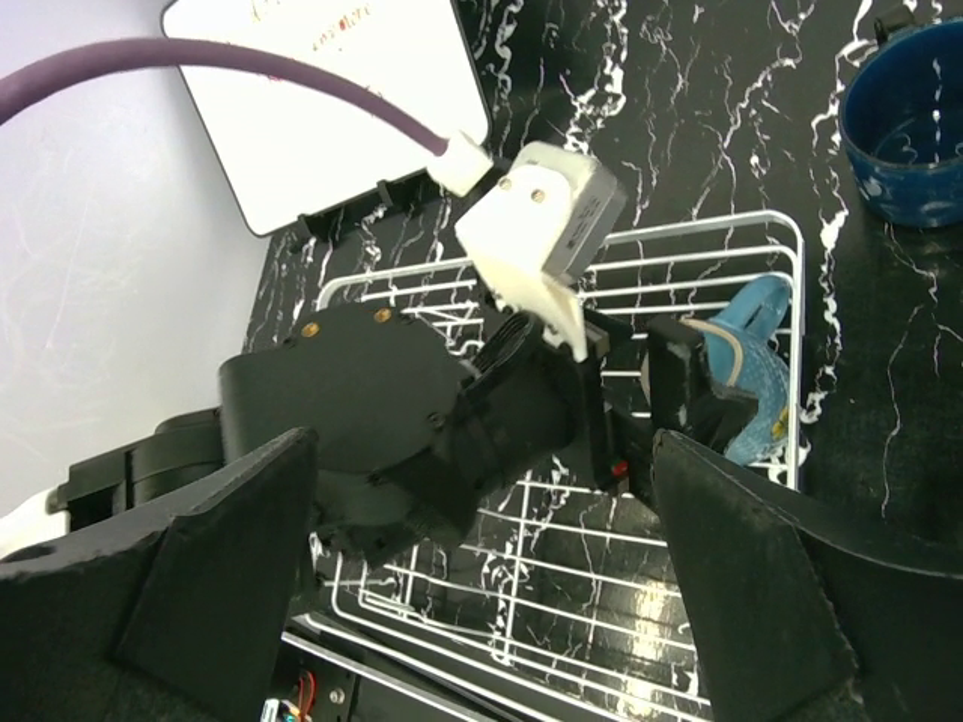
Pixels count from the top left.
From the hand's current position, the dark blue cup at x=900, y=116 is to the right.
To be level with the dark blue cup at x=900, y=116, the gripper must still advance 28 cm.
